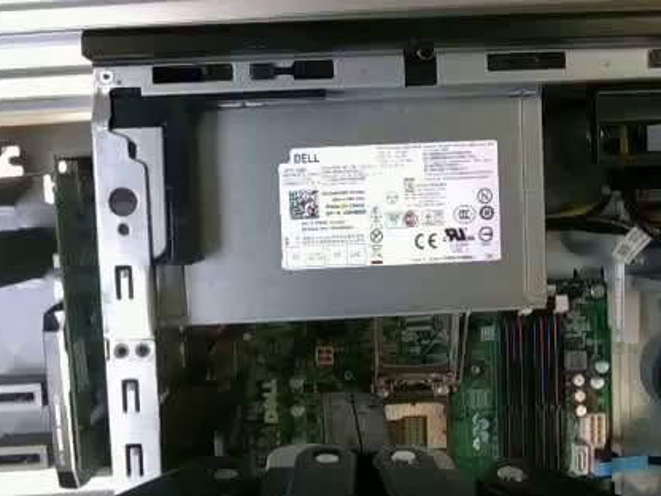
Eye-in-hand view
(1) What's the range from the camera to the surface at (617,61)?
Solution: 8.5 inches
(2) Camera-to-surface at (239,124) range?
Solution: 8.7 inches
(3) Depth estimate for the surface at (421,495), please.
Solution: 4.1 inches
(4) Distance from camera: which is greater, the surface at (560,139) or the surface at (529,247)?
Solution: The surface at (560,139)
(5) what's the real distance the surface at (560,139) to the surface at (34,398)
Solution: 13.4 inches
